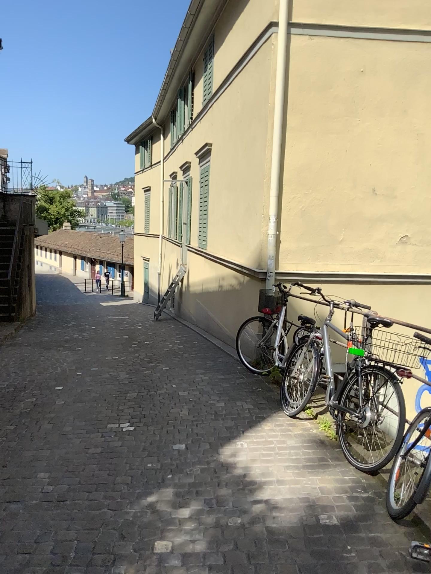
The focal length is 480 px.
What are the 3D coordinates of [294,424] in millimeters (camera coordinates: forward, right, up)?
(4004, 650, -1161)

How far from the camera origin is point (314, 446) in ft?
11.7

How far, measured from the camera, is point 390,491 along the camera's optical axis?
279 centimetres

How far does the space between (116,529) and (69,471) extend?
813 mm

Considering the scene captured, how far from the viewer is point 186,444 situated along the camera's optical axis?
3.61 metres

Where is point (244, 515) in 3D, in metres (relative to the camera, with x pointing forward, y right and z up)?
(2.62, 0.16, -1.27)

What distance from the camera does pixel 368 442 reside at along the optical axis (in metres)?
3.52

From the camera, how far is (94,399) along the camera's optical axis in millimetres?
4707

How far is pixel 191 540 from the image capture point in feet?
7.91

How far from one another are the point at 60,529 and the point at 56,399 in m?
2.28

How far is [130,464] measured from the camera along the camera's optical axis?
3.27 m

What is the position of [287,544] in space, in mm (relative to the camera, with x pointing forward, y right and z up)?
(2359, 350, -1282)

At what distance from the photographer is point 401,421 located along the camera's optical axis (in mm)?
2982

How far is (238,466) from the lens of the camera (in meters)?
3.23
